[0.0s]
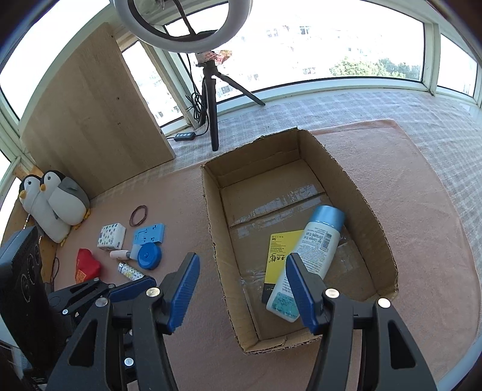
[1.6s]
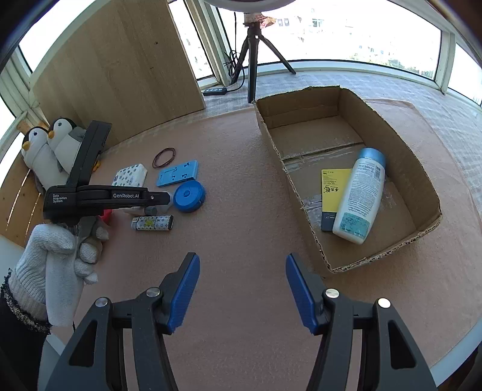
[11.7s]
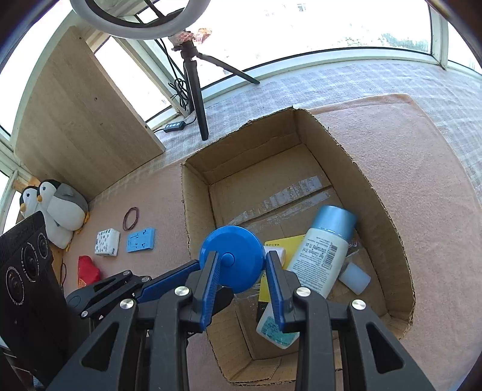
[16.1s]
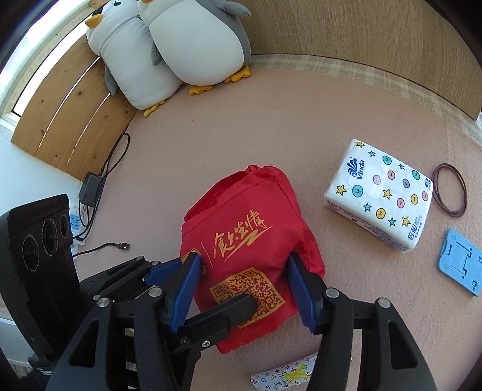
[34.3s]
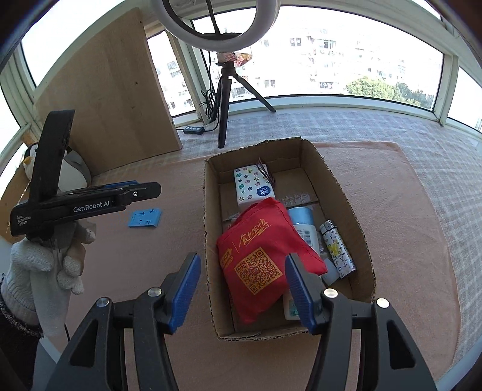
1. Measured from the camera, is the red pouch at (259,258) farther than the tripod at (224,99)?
no
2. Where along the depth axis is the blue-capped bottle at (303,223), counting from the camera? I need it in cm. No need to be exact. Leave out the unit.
23
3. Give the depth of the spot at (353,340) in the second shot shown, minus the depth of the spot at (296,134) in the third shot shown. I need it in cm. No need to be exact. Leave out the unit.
-9
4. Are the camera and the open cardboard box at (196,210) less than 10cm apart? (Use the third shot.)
no
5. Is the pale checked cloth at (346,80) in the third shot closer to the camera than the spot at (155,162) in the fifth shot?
yes
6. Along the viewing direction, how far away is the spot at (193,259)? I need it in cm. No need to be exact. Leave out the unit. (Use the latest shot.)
11
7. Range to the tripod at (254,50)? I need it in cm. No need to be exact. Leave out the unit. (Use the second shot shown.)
29
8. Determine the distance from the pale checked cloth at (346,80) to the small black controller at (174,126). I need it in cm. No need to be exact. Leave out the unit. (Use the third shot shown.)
41
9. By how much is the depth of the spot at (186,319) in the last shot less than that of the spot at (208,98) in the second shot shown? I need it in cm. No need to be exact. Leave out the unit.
21
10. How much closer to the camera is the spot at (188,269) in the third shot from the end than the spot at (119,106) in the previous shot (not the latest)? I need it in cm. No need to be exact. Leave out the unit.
18
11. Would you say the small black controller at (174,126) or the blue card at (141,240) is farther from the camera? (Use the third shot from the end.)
small black controller
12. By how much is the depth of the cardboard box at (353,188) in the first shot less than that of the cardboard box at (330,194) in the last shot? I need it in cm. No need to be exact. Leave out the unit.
5
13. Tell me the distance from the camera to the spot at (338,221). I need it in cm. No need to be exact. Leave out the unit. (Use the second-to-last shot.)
13
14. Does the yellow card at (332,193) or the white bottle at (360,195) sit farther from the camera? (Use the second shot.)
yellow card
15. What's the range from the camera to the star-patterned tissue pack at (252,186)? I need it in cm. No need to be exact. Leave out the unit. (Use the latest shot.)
27
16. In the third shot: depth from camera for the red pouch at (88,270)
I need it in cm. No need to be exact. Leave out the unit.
29
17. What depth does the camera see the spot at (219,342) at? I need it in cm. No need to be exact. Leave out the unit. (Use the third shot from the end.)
13
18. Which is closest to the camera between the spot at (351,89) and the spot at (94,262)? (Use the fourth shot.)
spot at (351,89)
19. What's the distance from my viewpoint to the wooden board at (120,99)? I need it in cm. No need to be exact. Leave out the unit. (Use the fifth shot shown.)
33
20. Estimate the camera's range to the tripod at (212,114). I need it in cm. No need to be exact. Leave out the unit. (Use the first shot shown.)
35
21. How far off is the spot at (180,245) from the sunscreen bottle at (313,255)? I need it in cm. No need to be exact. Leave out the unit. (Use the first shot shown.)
21
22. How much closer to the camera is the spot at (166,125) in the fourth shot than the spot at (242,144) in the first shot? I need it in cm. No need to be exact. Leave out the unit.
11
